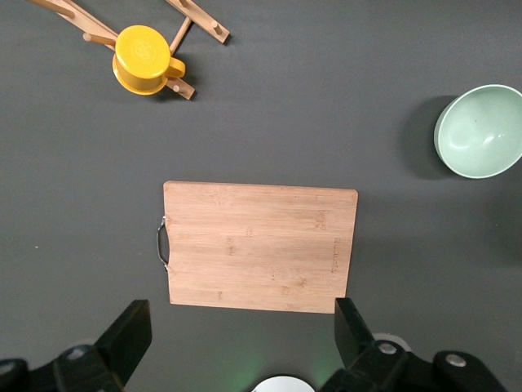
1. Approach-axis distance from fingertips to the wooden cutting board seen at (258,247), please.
40.0 cm.
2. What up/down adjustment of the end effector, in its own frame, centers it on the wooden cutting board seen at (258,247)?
5.8 cm down.
